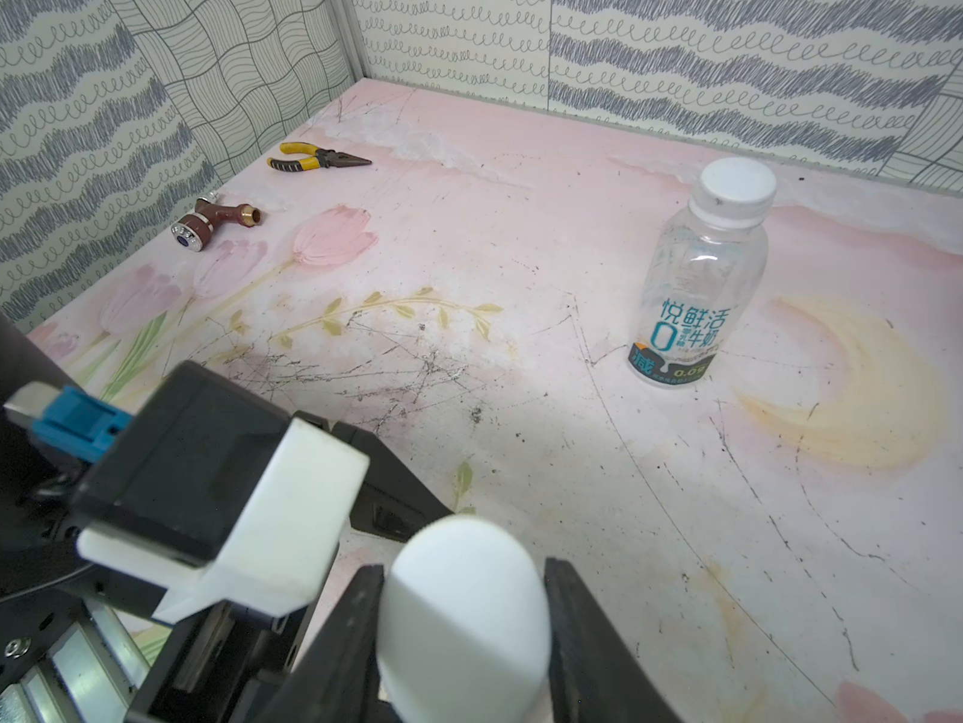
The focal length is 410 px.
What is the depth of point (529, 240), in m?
0.461
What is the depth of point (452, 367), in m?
0.382
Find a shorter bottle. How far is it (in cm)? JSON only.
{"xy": [701, 282], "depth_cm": 25.1}
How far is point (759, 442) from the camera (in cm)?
30.8
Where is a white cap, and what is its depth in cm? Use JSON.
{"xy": [464, 614], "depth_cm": 8.7}
